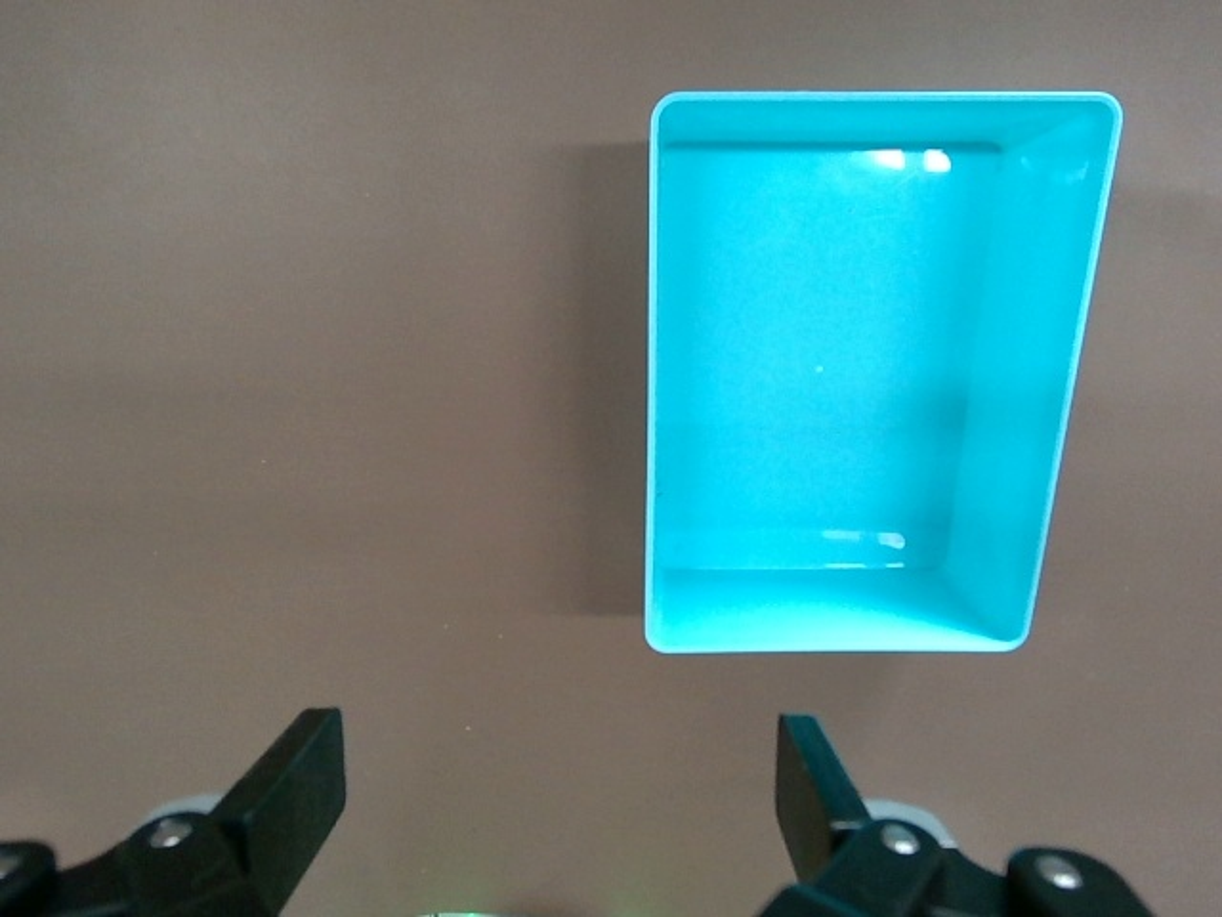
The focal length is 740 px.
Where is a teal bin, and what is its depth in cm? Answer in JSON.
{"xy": [871, 258], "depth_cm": 49.5}
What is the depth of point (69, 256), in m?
0.49
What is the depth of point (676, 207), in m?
0.48
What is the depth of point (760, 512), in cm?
54.6
